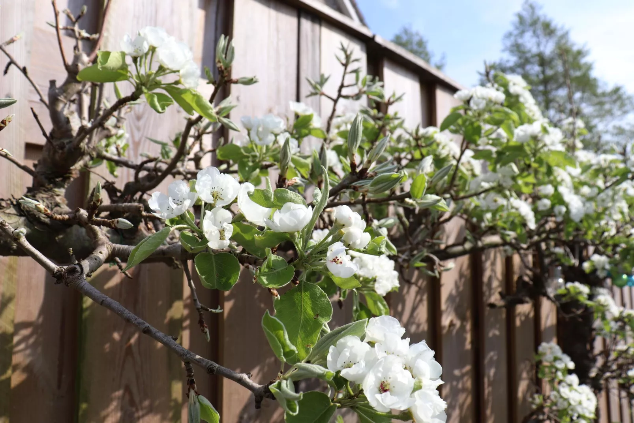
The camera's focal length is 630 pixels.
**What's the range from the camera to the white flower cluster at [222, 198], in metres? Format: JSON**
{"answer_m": 0.379}

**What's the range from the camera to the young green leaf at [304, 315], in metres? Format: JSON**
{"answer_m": 0.366}

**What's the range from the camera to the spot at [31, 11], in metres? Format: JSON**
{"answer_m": 0.627}

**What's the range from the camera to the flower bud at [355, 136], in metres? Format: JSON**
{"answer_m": 0.482}

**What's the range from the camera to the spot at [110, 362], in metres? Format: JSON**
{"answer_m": 0.628}

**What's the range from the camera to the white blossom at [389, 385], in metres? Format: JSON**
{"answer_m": 0.324}

